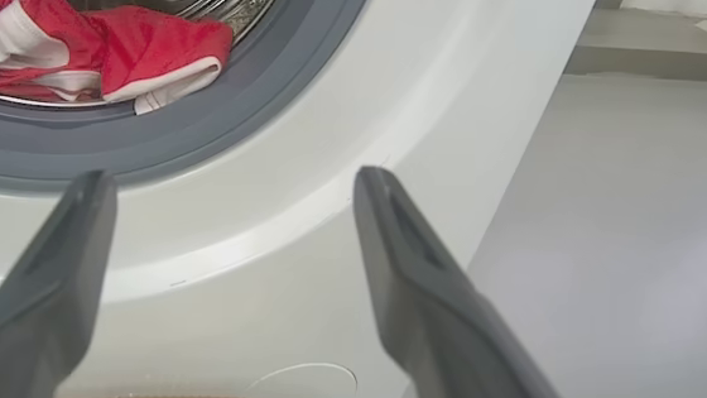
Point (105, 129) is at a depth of 358 millimetres.
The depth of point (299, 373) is 521 millimetres.
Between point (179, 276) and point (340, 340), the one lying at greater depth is point (340, 340).
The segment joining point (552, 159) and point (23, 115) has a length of 920 millimetres.
